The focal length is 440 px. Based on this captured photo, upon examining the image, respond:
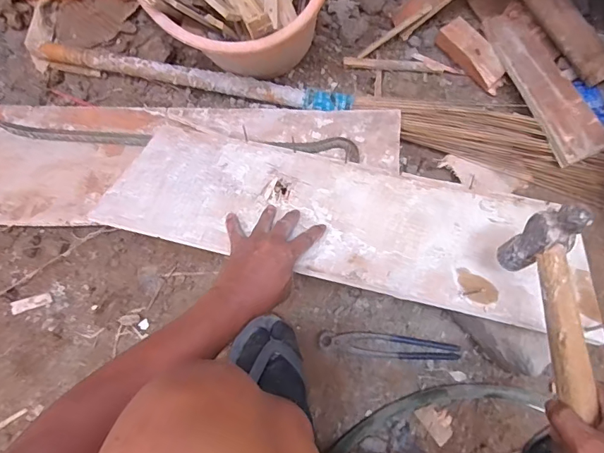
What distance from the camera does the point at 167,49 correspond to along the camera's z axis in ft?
2.767

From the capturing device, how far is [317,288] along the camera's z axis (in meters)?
0.728

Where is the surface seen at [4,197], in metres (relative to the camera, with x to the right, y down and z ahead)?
(-0.480, -0.047, 0.745)

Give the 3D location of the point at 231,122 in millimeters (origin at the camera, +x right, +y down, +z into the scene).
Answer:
(-119, -177, 760)

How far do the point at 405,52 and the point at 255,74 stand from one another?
29.1cm

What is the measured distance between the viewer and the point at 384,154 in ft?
2.370

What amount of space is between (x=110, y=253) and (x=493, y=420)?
2.264 feet

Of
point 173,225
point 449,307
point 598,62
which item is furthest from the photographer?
point 598,62

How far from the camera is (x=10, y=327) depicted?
73.6 cm

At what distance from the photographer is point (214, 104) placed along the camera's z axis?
82.6 centimetres

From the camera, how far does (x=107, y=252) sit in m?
0.761

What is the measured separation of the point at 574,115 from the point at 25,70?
1001 millimetres

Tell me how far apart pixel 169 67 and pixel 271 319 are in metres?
0.485

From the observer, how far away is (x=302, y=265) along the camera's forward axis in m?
0.534

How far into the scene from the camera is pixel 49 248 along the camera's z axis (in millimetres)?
766

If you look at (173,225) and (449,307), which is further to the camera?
(173,225)

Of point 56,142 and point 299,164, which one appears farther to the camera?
point 56,142

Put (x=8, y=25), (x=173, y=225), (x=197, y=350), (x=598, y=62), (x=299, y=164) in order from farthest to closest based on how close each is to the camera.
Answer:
(x=8, y=25) → (x=598, y=62) → (x=299, y=164) → (x=173, y=225) → (x=197, y=350)

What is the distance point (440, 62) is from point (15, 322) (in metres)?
0.866

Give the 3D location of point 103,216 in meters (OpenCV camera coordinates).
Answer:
(-0.248, -0.012, 0.569)

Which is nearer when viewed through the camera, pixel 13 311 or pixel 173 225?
pixel 173 225

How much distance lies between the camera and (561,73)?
0.767 m

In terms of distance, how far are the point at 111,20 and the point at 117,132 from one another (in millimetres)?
263
